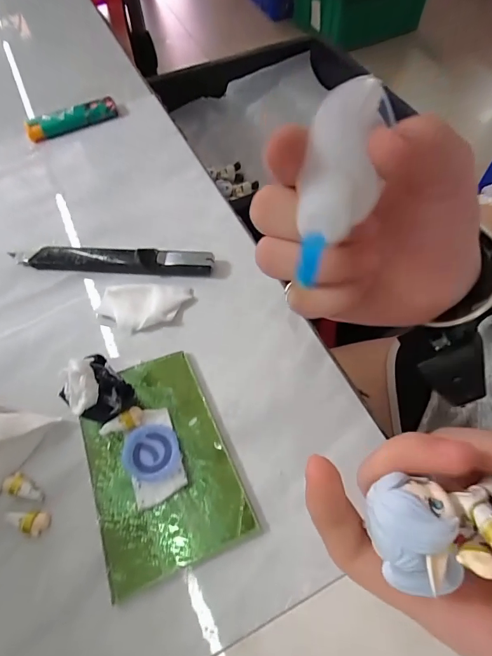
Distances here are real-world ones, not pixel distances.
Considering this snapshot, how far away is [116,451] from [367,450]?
127 mm

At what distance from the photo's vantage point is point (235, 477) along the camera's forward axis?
18.8 centimetres

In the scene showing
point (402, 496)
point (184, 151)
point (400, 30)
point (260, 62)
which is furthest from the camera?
point (400, 30)

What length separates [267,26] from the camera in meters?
2.05

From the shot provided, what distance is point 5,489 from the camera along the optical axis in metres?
0.19

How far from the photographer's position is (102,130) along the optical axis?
0.33 m

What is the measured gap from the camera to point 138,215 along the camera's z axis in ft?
0.96

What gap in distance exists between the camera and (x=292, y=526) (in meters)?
0.18

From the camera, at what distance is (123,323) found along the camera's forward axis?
9.10 inches

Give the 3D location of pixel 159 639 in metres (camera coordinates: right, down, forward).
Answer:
(-0.036, 0.131, 0.161)

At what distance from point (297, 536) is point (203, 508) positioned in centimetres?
4.5

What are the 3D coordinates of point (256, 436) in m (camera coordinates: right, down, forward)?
(0.005, 0.057, 0.200)

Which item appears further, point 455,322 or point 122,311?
point 122,311

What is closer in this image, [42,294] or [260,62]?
[42,294]

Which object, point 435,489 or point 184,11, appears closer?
point 435,489

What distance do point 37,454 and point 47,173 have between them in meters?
0.22

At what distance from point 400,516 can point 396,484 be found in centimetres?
1.0

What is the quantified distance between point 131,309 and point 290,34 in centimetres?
235.2

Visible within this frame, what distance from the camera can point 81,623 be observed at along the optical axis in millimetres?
165

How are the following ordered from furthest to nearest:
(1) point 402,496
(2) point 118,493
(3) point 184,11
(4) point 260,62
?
(3) point 184,11
(4) point 260,62
(2) point 118,493
(1) point 402,496

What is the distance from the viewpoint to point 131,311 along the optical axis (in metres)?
0.23

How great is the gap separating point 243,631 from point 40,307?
0.21 metres

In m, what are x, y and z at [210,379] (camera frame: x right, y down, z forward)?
(-0.020, 0.030, 0.217)
